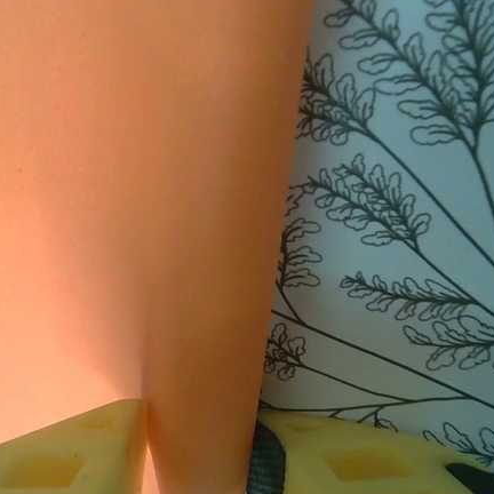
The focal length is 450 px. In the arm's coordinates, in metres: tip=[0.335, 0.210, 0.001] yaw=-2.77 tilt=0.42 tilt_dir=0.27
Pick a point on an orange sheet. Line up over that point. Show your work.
Orange sheet: pixel (97, 120)
Where the gripper would land: (206, 416)
Offset right in the picture: about -0.018 m
Offset up in the picture: about 0.059 m
Picture right, in the arm's axes = (cos(yaw), sin(yaw)) = (cos(-2.77), sin(-2.77)) = (-0.932, -0.363)
Picture up, in the arm's axes = (-sin(yaw), cos(yaw)) = (0.363, -0.932)
Move = offset right * picture right + offset up * picture up = -0.018 * (-0.932, -0.363) + 0.059 * (0.363, -0.932) = (0.038, -0.048) m
New position = tip + move = (0.335, 0.210) + (0.038, -0.048) = (0.373, 0.162) m
Length of the move = sqrt(0.038^2 + (-0.048)^2) = 0.061 m
Lined up before the move (within 0.02 m)? 0.061 >= 0.02, so no
